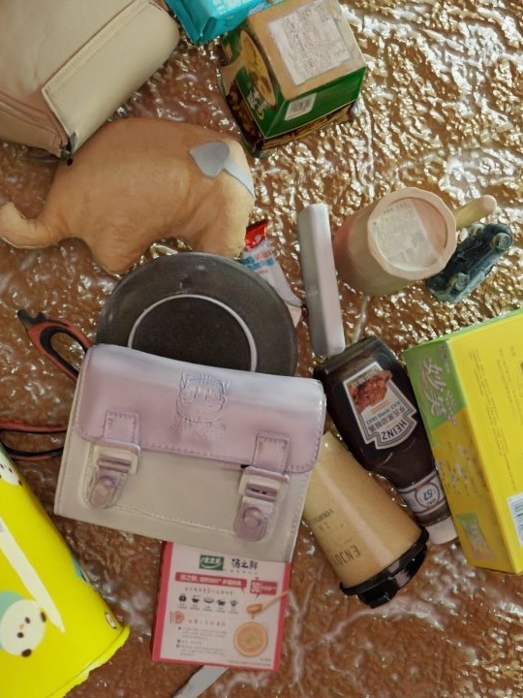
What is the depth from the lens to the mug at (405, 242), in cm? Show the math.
Edge pixels: (339, 274), (493, 197)
Real size across the view ≈ 15.3 cm
Size in pixels = √((493 - 339)² + (274 - 197)²) = 172 px
Focal length ≈ 890 px
Distance from the camera = focal length × real size / size in pixels = 890 × 15.3 / 172 = 79.2 cm
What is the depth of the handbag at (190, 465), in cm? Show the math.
Edge pixels: (68, 422), (314, 467)
Real size across the view ≈ 20.3 cm
Size in pixels = √((314 - 68)² + (467 - 422)²) = 250 px
Distance from the camera = focal length × real size / size in pixels = 890 × 20.3 / 250 = 72.3 cm
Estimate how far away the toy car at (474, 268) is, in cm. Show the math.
Edge pixels: (503, 224), (439, 299)
Real size across the view ≈ 9.2 cm
Size in pixels = √((503 - 439)² + (299 - 224)²) = 99 px
Distance from the camera = focal length × real size / size in pixels = 890 × 9.2 / 99 = 82.7 cm
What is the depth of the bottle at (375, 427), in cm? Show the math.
Edge pixels: (353, 342), (439, 543)
Real size across the view ≈ 19.9 cm
Size in pixels = √((439 - 353)² + (543 - 342)²) = 219 px
Distance from the camera = focal length × real size / size in pixels = 890 × 19.9 / 219 = 80.9 cm
